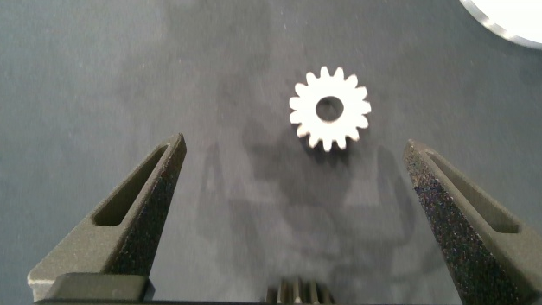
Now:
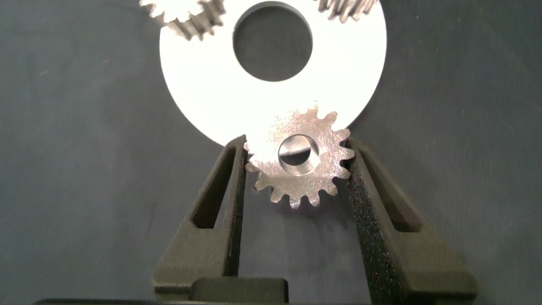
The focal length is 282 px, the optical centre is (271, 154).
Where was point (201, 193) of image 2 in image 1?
on the gripper
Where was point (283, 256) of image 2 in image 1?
[515, 150]
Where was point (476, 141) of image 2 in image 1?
out of view
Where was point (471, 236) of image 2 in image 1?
out of view
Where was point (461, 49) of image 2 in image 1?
out of view
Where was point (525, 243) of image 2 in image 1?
out of view
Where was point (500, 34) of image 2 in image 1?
out of view
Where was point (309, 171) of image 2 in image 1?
moved
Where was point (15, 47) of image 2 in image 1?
out of view
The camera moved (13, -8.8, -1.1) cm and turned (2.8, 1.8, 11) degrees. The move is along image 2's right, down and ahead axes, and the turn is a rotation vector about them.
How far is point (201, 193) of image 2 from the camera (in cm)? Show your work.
Same point in image 1: it moves with the camera, so can't triangulate
Estimated depth ≈ 8.7 cm
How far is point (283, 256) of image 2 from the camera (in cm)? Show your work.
Same point in image 1: (515, 150)
Lens distortion: small
Corrected for the turn = (515, 150) rotated by (-2.8, -1.8, -11) degrees = (495, 119)
Shift in x = 495 - 283 = 212 px
Pixels from centre = 495 - 271 = 224 px
Depth = (focal length · move right - pixels from centre · move ahead) / shift = (282 · 13 - 224 · (-1.1)) / 212 = (3666 - (-246.4)) / 212 = 3912.4 / 212 = 18.5 cm
